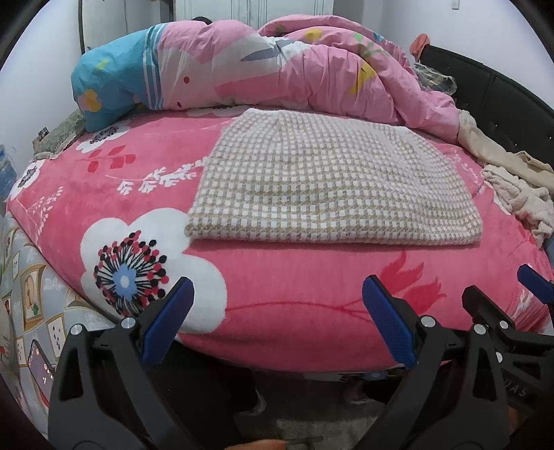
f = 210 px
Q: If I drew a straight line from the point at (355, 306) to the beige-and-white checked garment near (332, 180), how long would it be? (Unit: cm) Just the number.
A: 17.5
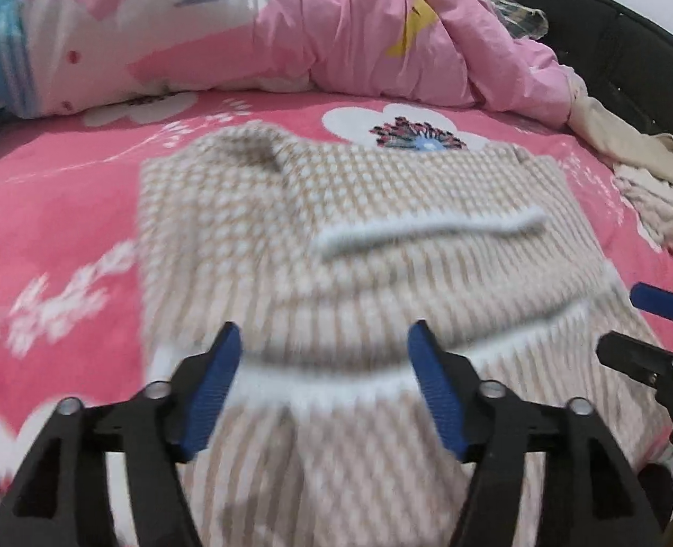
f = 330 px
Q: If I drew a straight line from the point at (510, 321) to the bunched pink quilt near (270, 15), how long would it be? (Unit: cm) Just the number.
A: 41.1
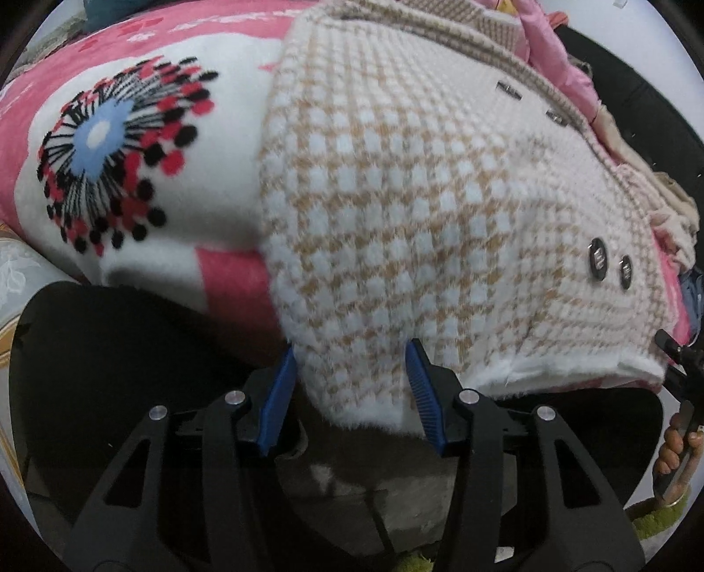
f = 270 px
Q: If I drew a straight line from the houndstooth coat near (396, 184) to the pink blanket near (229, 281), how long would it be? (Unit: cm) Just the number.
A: 7.1
